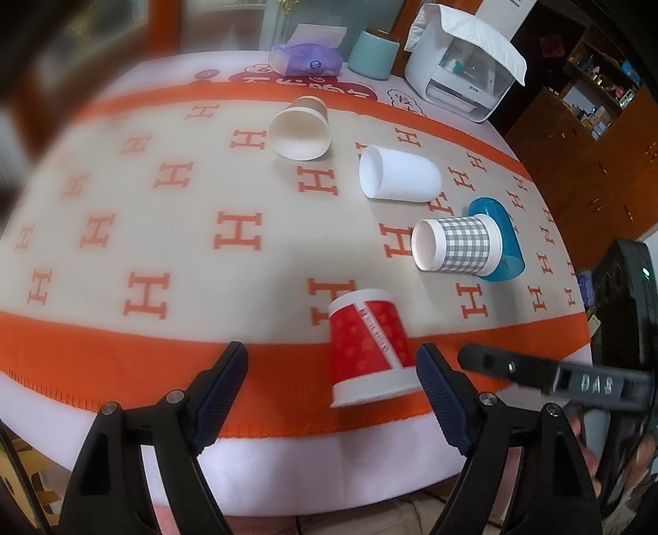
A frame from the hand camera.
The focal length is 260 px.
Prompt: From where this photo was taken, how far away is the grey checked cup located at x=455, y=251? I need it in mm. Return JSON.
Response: {"answer_mm": 229}

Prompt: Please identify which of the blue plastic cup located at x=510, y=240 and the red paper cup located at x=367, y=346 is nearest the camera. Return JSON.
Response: {"answer": "red paper cup"}

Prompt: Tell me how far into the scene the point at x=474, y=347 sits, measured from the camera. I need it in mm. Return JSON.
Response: {"answer_mm": 137}

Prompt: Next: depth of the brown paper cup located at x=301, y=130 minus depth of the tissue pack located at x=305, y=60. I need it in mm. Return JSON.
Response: {"answer_mm": -127}

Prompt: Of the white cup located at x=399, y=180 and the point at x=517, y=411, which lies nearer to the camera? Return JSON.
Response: {"answer": "point at x=517, y=411"}

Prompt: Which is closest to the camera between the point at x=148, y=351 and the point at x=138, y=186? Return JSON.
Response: {"answer": "point at x=148, y=351"}

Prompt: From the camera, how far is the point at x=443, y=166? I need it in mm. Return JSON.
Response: {"answer_mm": 386}

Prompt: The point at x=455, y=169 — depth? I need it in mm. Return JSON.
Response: {"answer_mm": 394}

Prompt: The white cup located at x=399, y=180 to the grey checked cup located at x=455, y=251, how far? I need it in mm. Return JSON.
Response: {"answer_mm": 98}

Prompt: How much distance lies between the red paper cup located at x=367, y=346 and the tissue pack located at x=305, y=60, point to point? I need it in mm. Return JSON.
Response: {"answer_mm": 543}

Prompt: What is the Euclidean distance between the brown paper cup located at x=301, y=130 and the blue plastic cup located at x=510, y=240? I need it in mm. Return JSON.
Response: {"answer_mm": 283}

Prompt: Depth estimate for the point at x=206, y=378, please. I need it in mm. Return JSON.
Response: {"answer_mm": 83}

